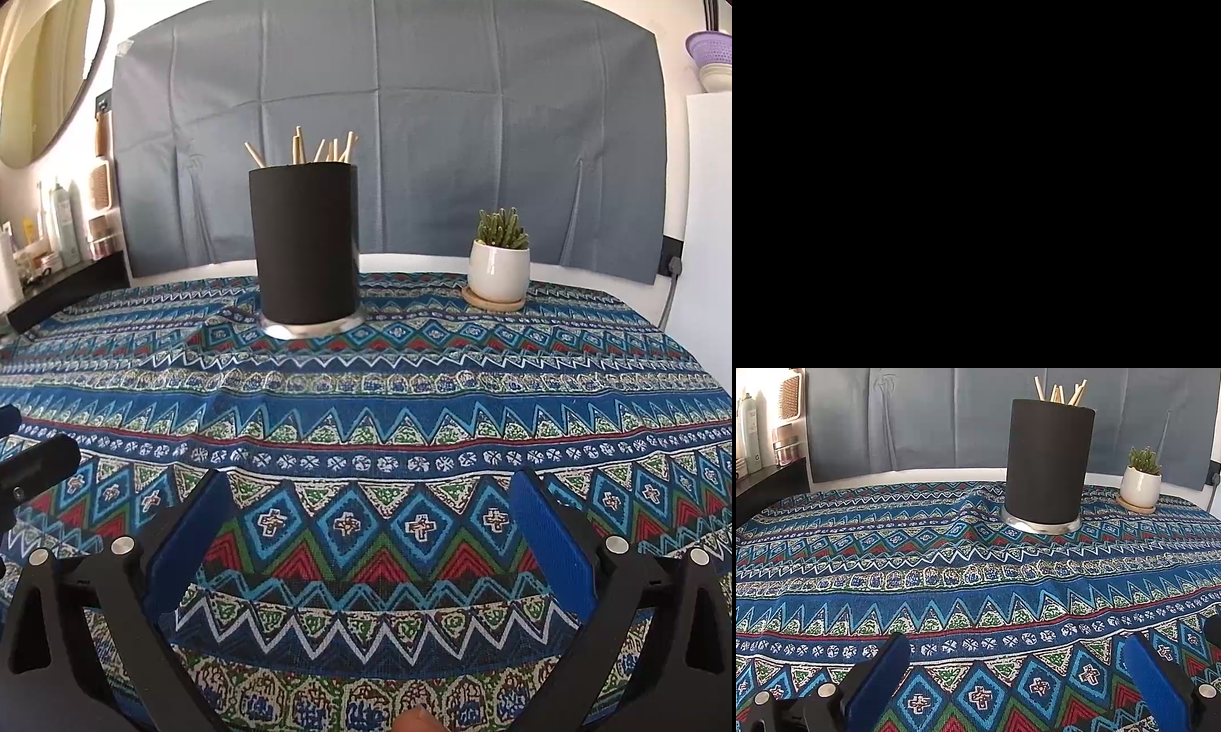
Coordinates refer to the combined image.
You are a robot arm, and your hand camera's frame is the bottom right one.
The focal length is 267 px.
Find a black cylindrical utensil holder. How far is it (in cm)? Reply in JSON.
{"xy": [1045, 463], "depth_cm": 29.6}
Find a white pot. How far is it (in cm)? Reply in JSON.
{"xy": [1141, 484], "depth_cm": 43.2}
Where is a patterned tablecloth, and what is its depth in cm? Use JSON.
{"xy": [972, 580], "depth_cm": 23.9}
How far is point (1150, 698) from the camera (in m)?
0.08
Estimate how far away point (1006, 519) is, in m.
0.35
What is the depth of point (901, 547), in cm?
27.8
